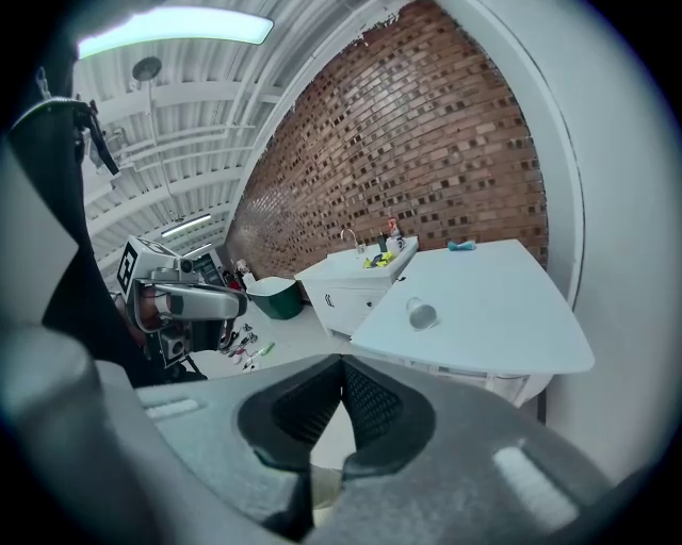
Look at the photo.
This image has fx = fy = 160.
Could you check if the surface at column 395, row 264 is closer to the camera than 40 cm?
Nope.

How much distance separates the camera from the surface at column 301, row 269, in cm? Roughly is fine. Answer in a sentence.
The depth is 237 cm.

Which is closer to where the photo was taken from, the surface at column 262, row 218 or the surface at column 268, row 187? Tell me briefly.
Closer: the surface at column 268, row 187

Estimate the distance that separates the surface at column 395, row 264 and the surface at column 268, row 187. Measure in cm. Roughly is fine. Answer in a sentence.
My estimate is 216 cm.

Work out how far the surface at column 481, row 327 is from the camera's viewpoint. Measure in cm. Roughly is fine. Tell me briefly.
Approximately 31 cm.

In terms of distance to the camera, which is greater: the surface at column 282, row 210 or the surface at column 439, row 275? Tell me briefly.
the surface at column 282, row 210

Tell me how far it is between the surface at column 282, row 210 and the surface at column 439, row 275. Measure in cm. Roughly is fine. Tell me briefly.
Approximately 204 cm.

